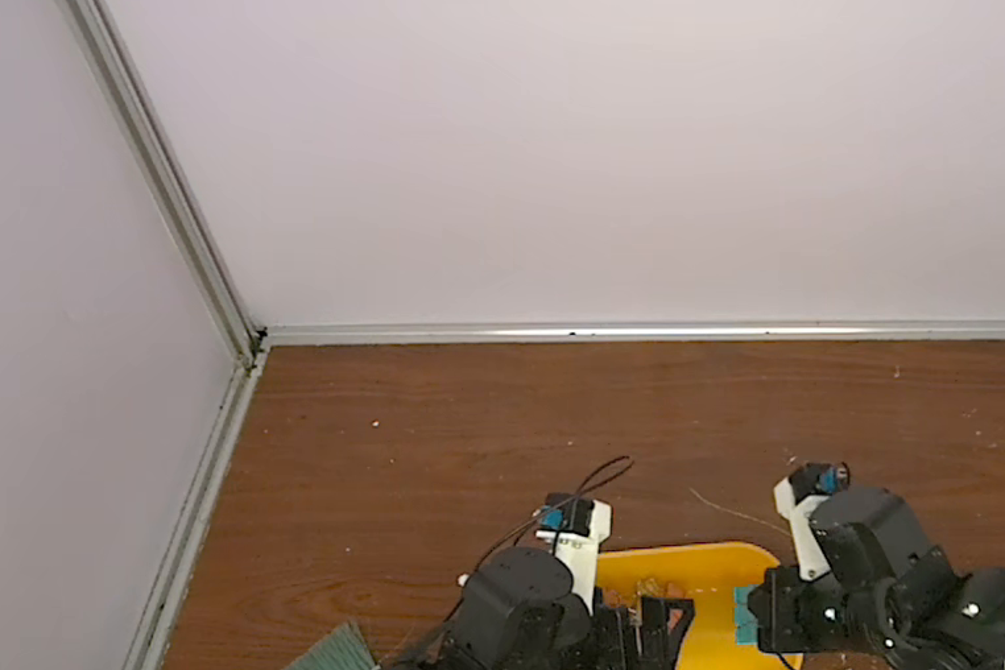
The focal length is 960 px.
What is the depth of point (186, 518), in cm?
112.8
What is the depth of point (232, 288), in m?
1.22
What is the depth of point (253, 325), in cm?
128.1
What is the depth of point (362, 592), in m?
1.01
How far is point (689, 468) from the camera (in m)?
1.11
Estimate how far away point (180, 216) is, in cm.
110.0
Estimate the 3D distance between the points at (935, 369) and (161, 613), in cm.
94.7
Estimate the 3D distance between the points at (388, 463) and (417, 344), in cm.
19.8
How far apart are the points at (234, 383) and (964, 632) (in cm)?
102.5
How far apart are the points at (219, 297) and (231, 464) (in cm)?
22.6
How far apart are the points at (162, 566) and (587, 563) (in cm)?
61.9
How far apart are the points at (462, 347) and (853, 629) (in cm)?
72.1
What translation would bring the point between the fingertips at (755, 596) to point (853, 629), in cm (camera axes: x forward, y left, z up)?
-15.4, -5.2, 0.5
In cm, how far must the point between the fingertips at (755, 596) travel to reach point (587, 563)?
17.7
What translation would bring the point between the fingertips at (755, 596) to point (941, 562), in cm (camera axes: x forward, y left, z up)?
-19.5, -10.1, 5.9
